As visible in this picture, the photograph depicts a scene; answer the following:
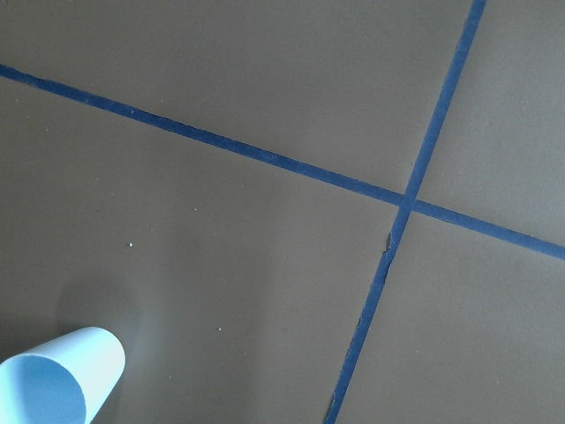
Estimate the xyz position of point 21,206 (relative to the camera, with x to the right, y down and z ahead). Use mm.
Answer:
(-234, -4, 364)

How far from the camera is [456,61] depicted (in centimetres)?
33.1

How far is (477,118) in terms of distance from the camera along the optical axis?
333mm

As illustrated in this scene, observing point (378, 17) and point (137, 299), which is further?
point (137, 299)

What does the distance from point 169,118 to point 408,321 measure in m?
0.268

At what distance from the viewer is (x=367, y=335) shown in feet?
1.156

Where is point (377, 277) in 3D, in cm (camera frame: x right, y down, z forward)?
(8.0, 5.7, 34.8)

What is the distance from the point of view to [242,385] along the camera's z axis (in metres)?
0.363

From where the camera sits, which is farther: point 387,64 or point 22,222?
point 22,222

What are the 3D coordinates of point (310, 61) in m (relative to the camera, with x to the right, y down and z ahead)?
(0.022, -0.124, 0.338)

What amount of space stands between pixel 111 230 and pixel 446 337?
0.304 metres

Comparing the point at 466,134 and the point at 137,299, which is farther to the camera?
the point at 137,299

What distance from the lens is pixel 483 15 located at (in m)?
0.327

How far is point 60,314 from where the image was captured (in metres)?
0.369

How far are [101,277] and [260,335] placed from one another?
151 mm

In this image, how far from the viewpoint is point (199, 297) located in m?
0.359

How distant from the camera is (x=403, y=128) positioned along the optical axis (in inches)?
13.28

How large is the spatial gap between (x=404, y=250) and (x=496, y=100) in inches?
5.62

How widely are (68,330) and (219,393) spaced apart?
0.148 m

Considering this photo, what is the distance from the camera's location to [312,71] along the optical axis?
13.33 inches

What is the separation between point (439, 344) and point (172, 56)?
1.095 ft
